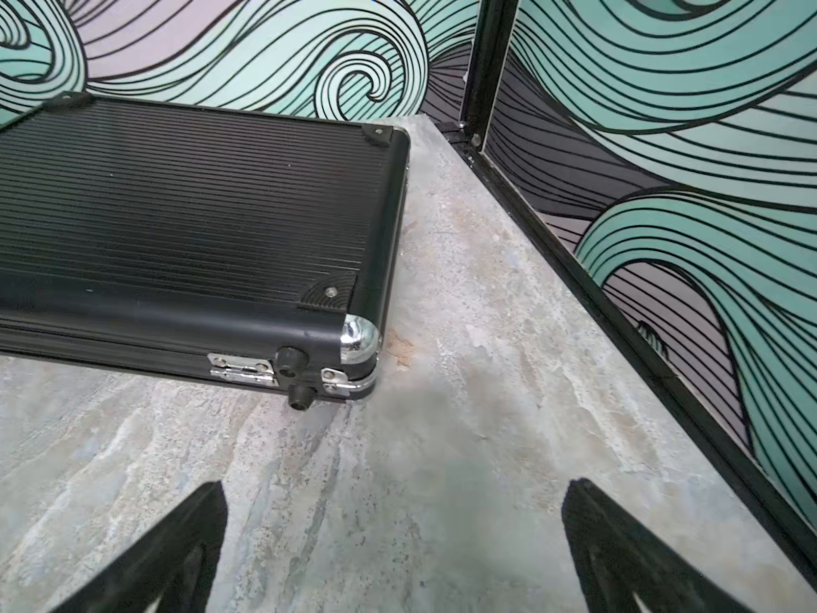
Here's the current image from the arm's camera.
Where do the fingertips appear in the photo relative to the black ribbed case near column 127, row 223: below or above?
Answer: The fingertips appear below the black ribbed case near column 127, row 223 in the photo.
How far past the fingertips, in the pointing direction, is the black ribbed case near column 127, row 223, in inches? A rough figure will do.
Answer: 5 in.
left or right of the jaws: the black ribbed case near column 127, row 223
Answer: Left, no doubt.
